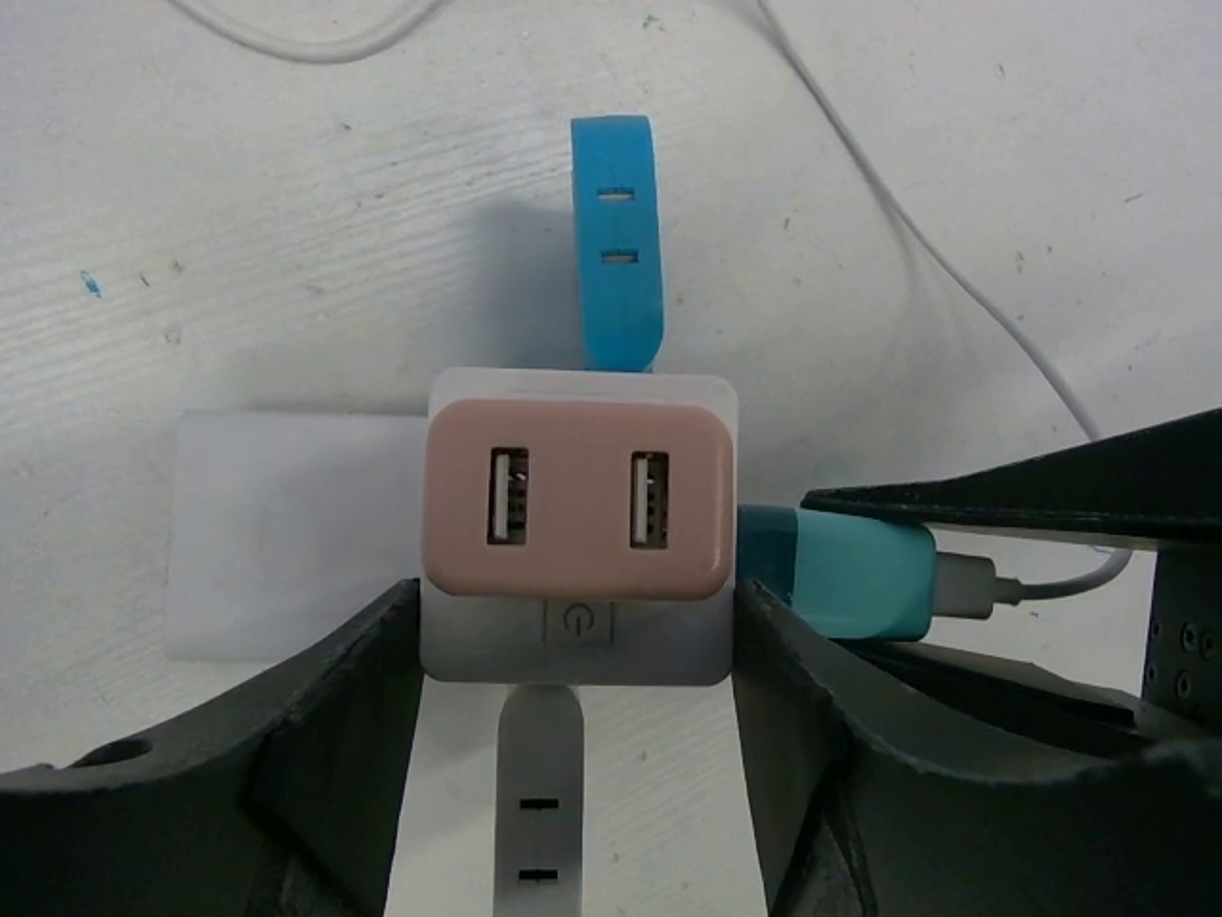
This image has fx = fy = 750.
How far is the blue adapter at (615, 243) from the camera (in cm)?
14.6
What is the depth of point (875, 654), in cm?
15.3
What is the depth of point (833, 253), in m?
0.24
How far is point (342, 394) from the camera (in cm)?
19.3
